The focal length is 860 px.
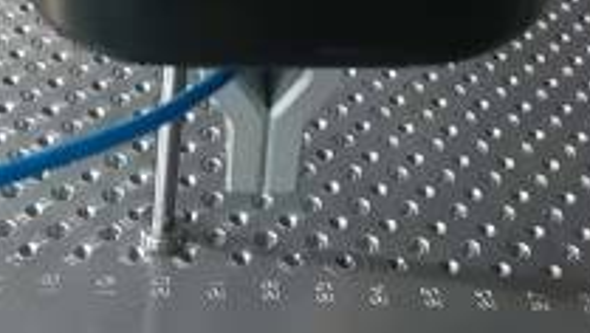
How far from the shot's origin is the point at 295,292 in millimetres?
316

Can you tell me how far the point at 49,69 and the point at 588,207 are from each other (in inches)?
9.57

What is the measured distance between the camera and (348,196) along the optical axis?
14.07 inches

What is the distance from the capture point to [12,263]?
11.94 inches

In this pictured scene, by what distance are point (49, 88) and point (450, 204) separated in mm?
181

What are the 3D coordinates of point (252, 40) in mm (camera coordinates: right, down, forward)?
(-4, -13, 87)

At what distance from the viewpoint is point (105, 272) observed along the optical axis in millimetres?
308

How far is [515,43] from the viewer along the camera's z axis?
18.16 inches

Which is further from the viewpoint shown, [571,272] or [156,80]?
[156,80]

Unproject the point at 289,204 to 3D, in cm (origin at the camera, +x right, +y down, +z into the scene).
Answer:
(-0.2, 1.5, 34.8)

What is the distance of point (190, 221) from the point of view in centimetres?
33.8

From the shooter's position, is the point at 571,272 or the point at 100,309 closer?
the point at 100,309

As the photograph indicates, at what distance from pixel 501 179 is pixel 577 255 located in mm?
45

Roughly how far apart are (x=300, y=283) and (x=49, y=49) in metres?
0.173

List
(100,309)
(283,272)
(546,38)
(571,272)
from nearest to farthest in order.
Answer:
(100,309) → (283,272) → (571,272) → (546,38)

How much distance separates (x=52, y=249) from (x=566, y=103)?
0.256 metres

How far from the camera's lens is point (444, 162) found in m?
0.382

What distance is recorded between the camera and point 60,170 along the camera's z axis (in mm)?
341

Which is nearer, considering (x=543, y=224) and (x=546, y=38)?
(x=543, y=224)

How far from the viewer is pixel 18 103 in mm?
366

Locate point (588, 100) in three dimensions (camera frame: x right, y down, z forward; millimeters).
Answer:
(140, -32, 432)

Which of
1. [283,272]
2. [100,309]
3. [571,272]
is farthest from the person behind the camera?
[571,272]

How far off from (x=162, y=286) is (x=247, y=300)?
0.031m
